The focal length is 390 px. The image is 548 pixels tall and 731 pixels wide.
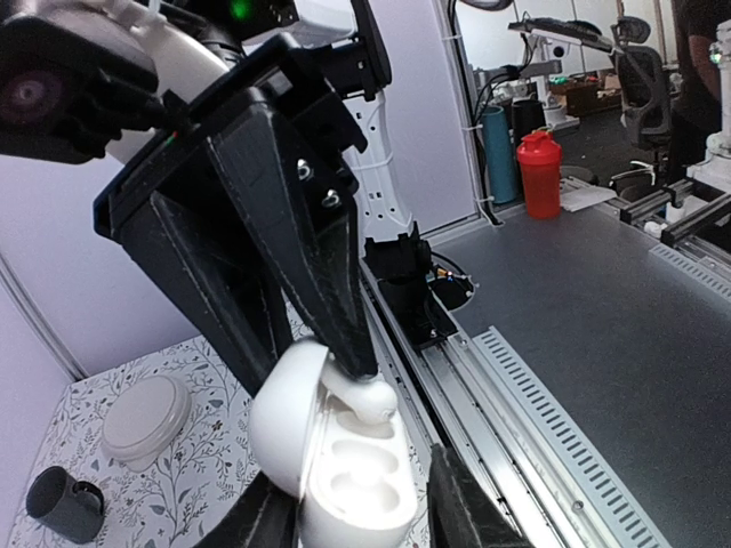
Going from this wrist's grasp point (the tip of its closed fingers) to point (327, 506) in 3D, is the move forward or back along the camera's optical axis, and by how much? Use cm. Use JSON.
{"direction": "back", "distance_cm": 2.7}

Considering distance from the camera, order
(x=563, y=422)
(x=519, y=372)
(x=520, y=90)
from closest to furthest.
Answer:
(x=563, y=422) < (x=519, y=372) < (x=520, y=90)

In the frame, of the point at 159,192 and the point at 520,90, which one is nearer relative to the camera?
the point at 159,192

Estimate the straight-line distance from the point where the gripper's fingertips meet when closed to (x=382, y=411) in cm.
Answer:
1.6

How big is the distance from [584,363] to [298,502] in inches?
18.19

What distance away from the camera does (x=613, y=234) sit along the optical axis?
0.620 metres

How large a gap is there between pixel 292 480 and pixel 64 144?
92 millimetres

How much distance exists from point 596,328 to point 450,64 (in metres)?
0.530

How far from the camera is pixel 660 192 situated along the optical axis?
0.647m

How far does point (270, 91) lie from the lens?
116 mm

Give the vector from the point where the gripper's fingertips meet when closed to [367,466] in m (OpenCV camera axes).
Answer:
(0.001, -0.007, -0.012)

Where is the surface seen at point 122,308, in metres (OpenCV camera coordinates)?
(-0.510, 0.085, 0.721)

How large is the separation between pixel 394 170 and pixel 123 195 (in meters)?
0.406

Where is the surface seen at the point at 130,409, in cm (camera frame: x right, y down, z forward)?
(-38.8, 23.5, 54.6)

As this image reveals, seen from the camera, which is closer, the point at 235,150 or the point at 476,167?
the point at 235,150

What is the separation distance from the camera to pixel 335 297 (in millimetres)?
100

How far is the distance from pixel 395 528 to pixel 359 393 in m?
0.039

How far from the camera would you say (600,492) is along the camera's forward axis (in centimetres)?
28.6

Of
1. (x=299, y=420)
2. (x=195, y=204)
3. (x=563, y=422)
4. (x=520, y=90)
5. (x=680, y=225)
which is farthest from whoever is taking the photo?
(x=520, y=90)

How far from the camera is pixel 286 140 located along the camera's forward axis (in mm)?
107

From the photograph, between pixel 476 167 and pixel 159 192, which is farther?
pixel 476 167

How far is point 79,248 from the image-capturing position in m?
0.641

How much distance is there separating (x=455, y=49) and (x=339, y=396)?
716mm

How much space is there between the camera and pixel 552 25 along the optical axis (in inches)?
19.66

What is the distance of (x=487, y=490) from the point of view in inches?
13.22

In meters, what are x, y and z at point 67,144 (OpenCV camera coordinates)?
(-0.071, -0.030, 0.072)

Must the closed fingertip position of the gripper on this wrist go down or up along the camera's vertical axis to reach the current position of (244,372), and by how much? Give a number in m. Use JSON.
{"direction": "up", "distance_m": 0.024}
